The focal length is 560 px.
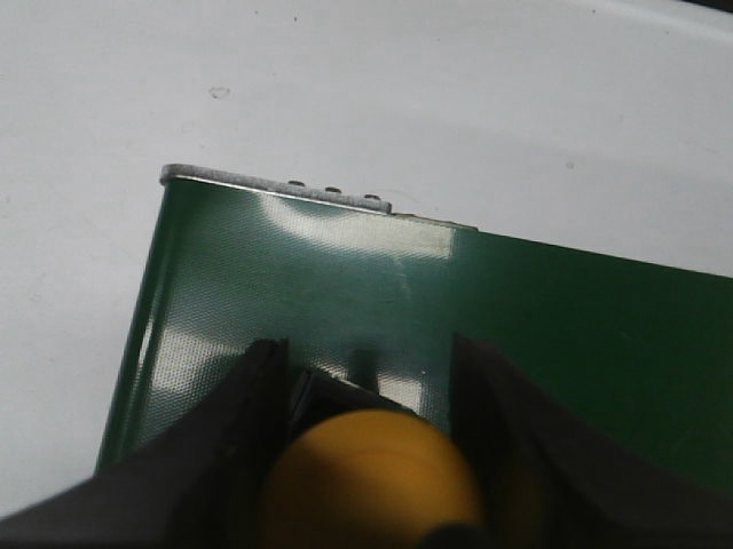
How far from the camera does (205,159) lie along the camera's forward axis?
10.46 inches

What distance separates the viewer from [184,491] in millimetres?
61

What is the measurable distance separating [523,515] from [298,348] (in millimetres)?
120

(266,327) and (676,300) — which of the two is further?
(676,300)

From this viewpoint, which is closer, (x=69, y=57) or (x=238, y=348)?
(x=238, y=348)

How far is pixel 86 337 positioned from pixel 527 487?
220mm

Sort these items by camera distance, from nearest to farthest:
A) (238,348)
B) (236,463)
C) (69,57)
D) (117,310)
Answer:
(236,463)
(238,348)
(117,310)
(69,57)

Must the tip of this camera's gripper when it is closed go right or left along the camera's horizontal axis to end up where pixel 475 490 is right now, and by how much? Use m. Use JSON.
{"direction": "right", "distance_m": 0.018}

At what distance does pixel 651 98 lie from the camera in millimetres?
311

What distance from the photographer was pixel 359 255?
0.20 m

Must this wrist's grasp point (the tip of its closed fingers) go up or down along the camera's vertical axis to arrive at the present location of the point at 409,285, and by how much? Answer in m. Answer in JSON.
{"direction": "up", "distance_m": 0.021}

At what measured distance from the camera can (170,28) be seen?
278mm

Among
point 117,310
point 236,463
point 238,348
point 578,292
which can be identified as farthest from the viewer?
point 117,310

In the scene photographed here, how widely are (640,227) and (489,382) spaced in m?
0.24

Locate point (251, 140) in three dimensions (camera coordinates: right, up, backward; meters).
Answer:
(-0.056, 0.053, -0.271)

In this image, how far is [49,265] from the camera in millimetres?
245

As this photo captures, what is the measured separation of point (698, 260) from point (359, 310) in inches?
7.98

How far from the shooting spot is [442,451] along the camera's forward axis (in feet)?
0.30

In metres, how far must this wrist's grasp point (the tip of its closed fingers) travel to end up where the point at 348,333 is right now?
0.07

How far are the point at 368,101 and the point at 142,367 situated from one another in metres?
0.17

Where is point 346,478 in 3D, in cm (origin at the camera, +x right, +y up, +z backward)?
(-0.3, -3.5, -8.7)

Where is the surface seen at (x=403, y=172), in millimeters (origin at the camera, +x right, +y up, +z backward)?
(18, 39, -280)

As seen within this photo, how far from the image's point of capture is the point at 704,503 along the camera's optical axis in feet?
0.19

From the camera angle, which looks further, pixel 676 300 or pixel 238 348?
pixel 676 300

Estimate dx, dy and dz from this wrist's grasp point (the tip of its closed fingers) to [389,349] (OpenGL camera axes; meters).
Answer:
(0.008, 0.000, -0.073)

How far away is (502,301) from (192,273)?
10.6 cm

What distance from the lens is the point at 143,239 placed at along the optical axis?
254 mm
